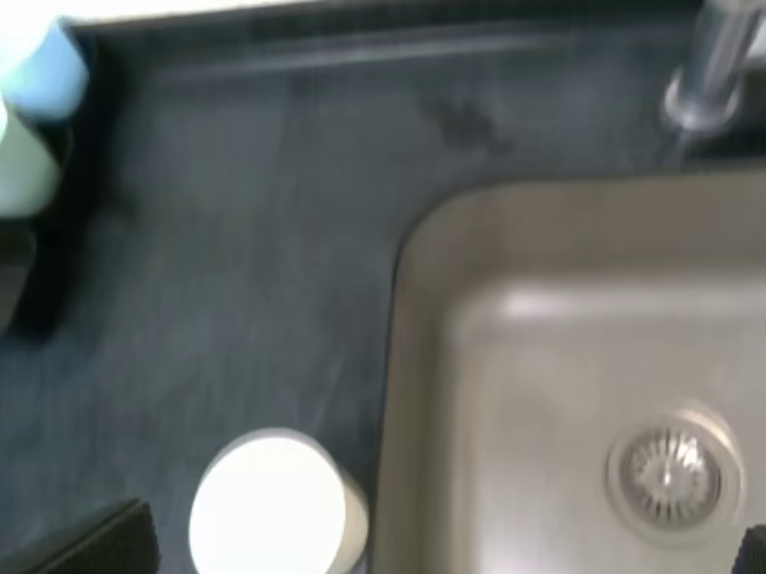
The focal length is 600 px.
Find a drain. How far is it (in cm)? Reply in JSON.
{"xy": [675, 474], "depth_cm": 51.4}
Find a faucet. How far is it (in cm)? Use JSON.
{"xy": [752, 35], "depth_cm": 36.1}
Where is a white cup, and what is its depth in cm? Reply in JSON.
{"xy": [282, 510], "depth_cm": 28.4}
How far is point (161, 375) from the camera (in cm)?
41.1
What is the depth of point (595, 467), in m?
0.524
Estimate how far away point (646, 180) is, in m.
0.428
